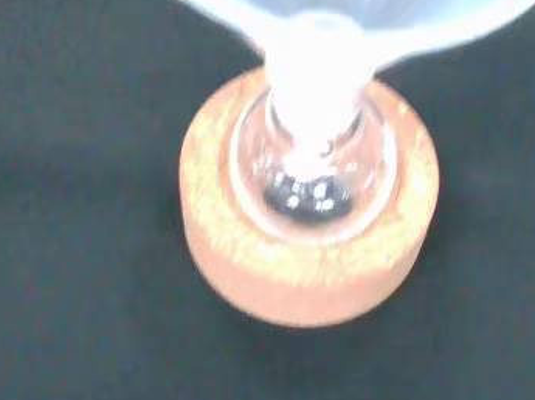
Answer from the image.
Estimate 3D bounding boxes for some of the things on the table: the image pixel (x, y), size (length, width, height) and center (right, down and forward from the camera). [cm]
round cork stand: [267, 278], [7.6, 7.1, 3.1], [1.2, 0.2, 29.6] cm

